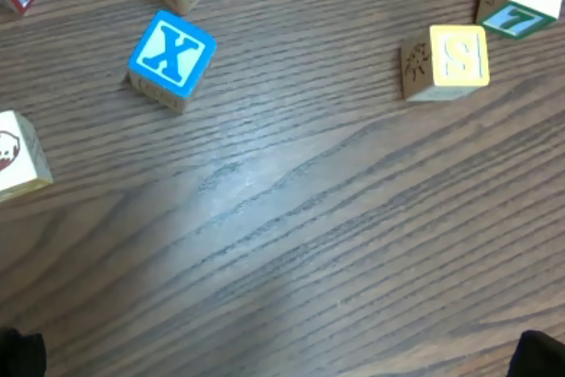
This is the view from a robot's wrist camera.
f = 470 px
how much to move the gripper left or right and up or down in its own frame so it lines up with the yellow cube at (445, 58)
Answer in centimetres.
It's 9.2 cm to the right and 3.0 cm up.
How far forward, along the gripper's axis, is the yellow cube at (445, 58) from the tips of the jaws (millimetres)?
163 mm forward.
